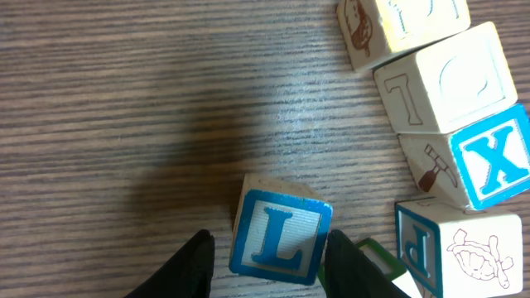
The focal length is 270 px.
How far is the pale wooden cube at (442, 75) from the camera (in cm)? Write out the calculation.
Real span ≈ 2.9 cm
Opposite edges: (430, 46), (464, 125)
Span in the image = √((464 − 430)² + (125 − 46)²) = 86 px
Distance from the camera = focal length × real span ÷ span in the image = 270 × 2.9 ÷ 86 = 9.1 cm
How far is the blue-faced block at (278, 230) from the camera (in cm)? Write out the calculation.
Real span ≈ 2.9 cm
Opposite edges: (236, 222), (324, 240)
Span in the image = √((324 − 236)² + (240 − 222)²) = 90 px
Distance from the camera = focal length × real span ÷ span in the image = 270 × 2.9 ÷ 90 = 8.7 cm
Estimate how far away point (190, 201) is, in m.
0.116
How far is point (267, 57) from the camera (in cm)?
11.4
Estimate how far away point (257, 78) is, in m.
0.114
